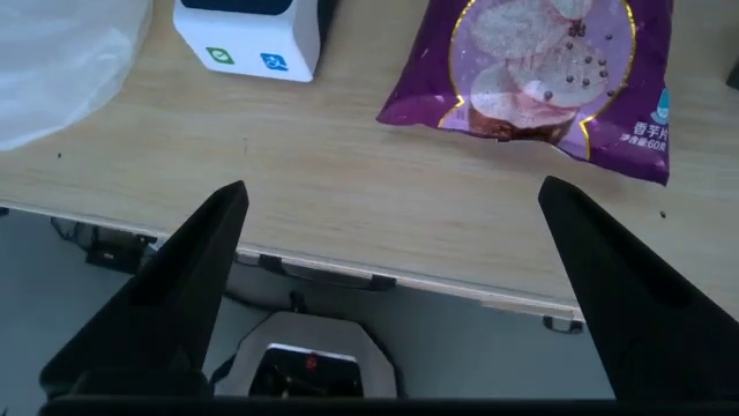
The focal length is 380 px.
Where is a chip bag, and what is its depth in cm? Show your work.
Location: (543, 69)
Opposite edges: (394, 86), (666, 92)
Span in pixels = sqrt((666 - 394)^2 + (92 - 86)^2) = 272 px
Real span: about 16.4 cm
Depth = focal length * real span / span in pixels = 380 * 16.4 / 272 = 22.9 cm
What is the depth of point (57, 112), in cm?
31.0
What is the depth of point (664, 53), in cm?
22.6
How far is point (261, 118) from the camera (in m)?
0.283
